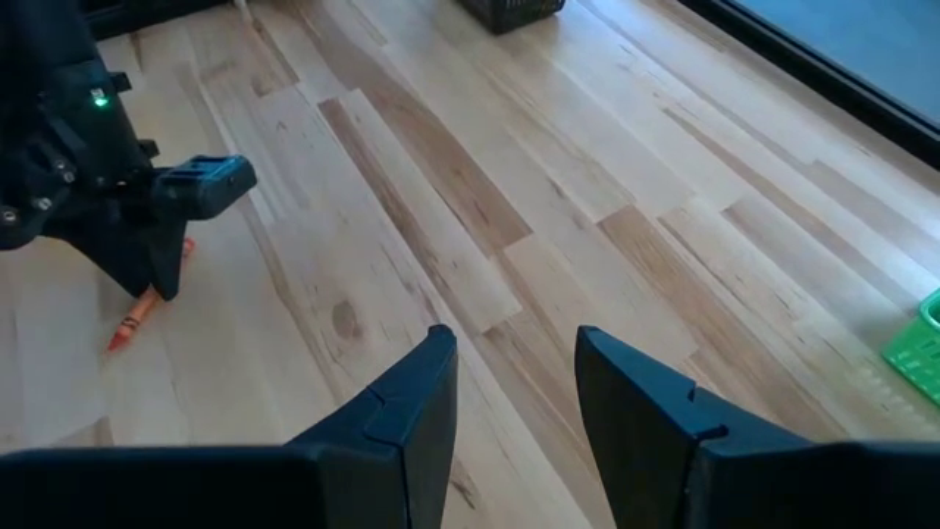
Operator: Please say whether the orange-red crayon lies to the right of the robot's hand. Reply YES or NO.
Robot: NO.
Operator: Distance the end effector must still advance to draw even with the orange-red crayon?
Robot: 0.209 m.
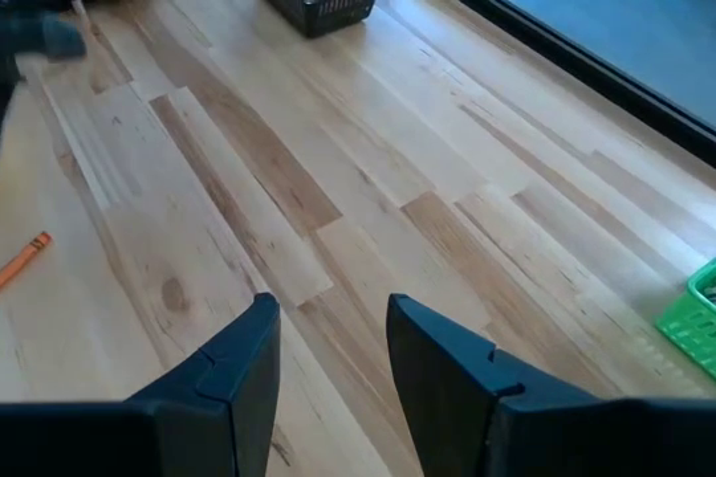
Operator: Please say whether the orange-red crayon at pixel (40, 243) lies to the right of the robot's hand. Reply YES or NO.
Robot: NO.
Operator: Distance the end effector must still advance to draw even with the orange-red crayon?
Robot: 0.232 m.
